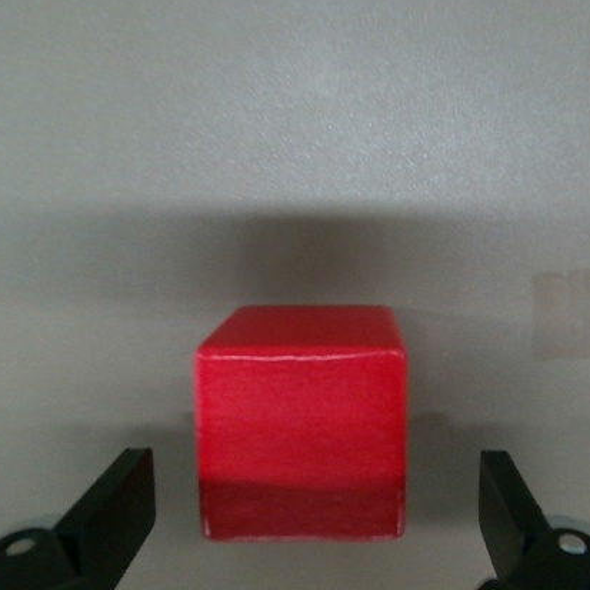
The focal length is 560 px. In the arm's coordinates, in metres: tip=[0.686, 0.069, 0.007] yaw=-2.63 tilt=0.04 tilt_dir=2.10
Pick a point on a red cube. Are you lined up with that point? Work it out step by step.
Red cube: pixel (302, 419)
Going straight down, the gripper lands at: (318, 462)
Offset right in the picture ≈ -0.001 m
Offset up in the picture ≈ 0.026 m
Picture right, in the arm's axes = (cos(yaw), sin(yaw)) = (cos(-2.63), sin(-2.63)) = (-0.872, -0.490)
Picture up, in the arm's axes = (-sin(yaw), cos(yaw)) = (0.490, -0.872)
Move = offset right * picture right + offset up * picture up = -0.001 * (-0.872, -0.490) + 0.026 * (0.490, -0.872) = (0.014, -0.022) m
New position = tip + move = (0.686, 0.069) + (0.014, -0.022) = (0.700, 0.047) m
Length of the move = sqrt(0.014^2 + (-0.022)^2) = 0.026 m
Lined up (within 0.02 m)? 0.026 >= 0.02, so no
